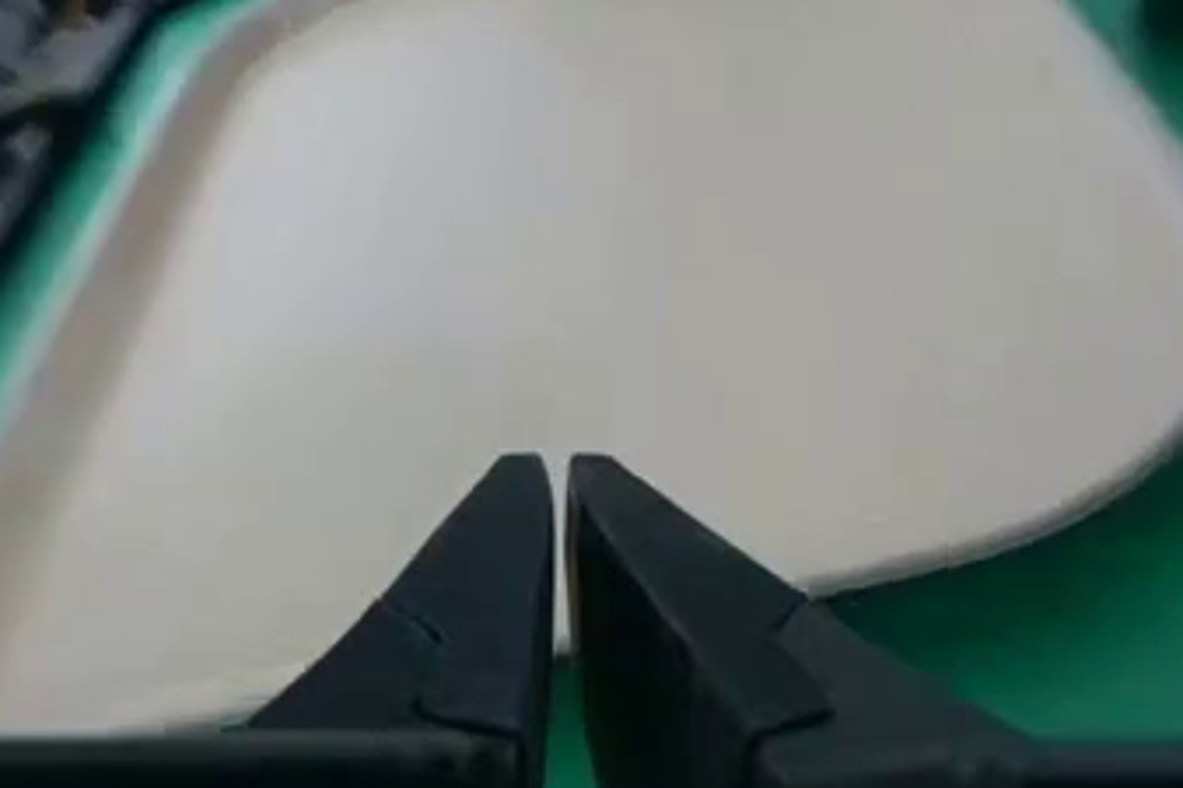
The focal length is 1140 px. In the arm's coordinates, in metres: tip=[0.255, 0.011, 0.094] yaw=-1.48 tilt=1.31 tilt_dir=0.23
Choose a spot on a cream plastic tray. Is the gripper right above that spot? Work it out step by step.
Cream plastic tray: at (680, 176)
Spot straight below the gripper: below the image
Error right in the image ≈ 0.008 m
Error up in the image ≈ 0.203 m
Image right, in the arm's axes = (cos(yaw), sin(yaw)) = (cos(-1.48), sin(-1.48)) = (0.091, -0.996)
Image up, in the arm's axes = (-sin(yaw), cos(yaw)) = (0.996, 0.091)
Move = error right · image right + error up · image up = 0.008 · (0.091, -0.996) + 0.203 · (0.996, 0.091) = (0.203, 0.011) m
New position = tip + move = (0.255, 0.011) + (0.203, 0.011) = (0.458, 0.022) m
Distance to move = √(0.203² + 0.011²) = 0.203 m
Lined up (within 0.02 m)? 0.203 ≥ 0.02, so no
